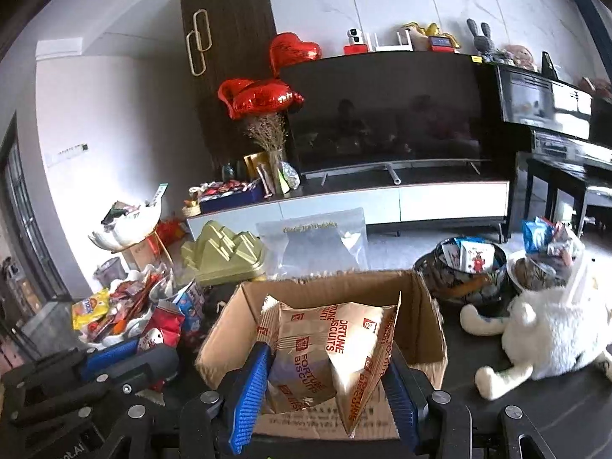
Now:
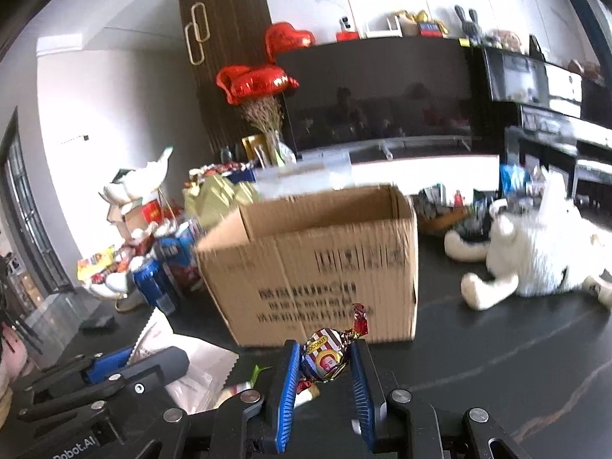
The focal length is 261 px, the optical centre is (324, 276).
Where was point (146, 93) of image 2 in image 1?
[146, 101]
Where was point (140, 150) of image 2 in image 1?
[139, 163]
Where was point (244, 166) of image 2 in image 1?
[245, 186]
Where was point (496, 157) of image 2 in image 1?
[506, 184]
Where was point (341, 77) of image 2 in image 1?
[348, 94]
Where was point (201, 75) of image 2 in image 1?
[202, 86]
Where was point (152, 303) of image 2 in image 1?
hidden
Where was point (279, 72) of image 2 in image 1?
[283, 87]
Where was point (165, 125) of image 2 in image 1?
[164, 137]
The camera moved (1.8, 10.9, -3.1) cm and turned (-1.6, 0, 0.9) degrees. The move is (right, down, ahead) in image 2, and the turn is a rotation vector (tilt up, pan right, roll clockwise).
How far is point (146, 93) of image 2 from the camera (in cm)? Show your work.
Match in image 1: (146, 101)
Lens distortion: too large to triangulate
Depth by eye ≈ 185.8 cm
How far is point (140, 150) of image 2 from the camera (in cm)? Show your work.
Match in image 1: (139, 163)
Lens distortion: too large to triangulate
Depth by eye ≈ 200.8 cm
